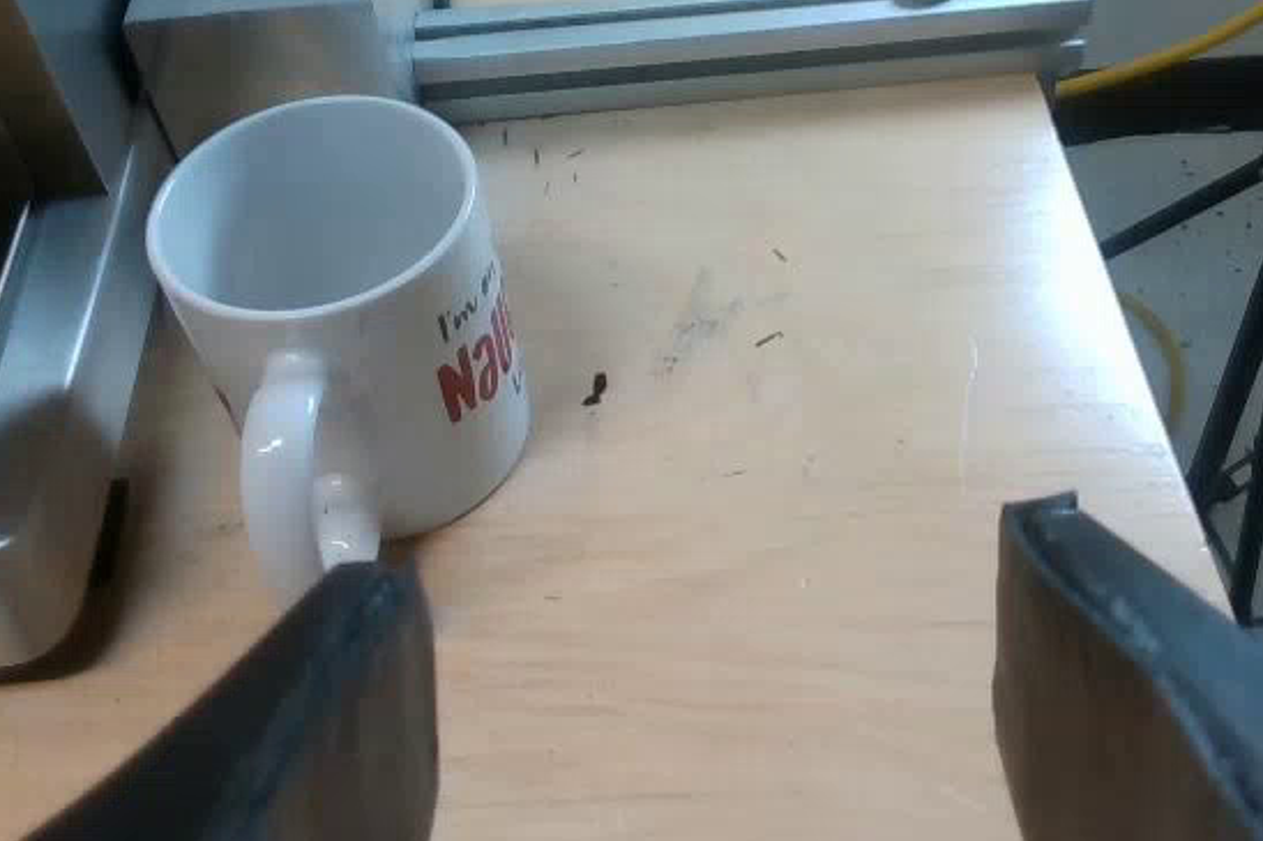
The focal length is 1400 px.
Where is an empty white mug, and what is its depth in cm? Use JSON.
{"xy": [356, 316], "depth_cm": 32.8}
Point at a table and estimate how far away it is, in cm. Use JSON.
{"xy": [793, 432], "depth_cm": 41.3}
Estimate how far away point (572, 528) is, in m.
0.40
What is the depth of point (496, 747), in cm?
35.2
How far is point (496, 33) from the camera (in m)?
0.51
